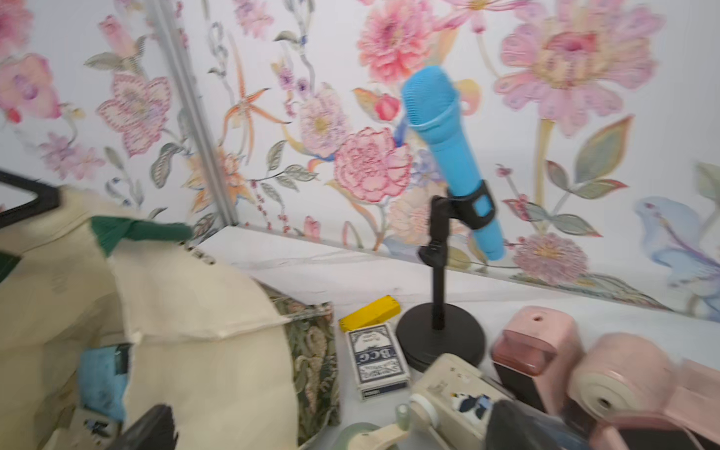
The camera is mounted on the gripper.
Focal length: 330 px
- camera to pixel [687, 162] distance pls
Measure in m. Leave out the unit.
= 0.403
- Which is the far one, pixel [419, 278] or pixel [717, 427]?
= pixel [419, 278]
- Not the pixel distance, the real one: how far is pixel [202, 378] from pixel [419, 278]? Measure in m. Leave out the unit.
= 0.396
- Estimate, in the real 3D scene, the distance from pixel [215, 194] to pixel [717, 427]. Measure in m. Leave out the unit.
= 0.883
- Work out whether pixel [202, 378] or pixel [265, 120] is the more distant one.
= pixel [265, 120]
